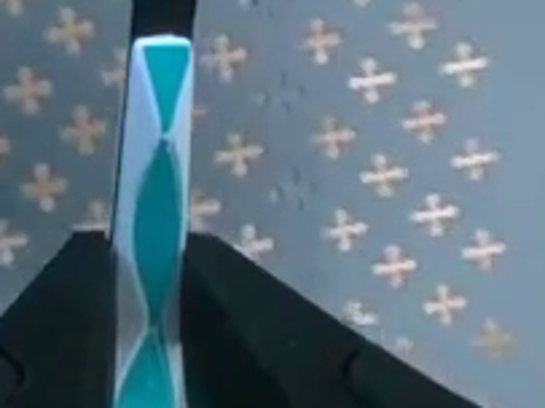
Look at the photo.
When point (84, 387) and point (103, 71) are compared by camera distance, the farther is point (103, 71).
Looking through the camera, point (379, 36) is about 14.6 centimeters away.
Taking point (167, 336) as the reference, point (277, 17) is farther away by 3.3 centimeters.
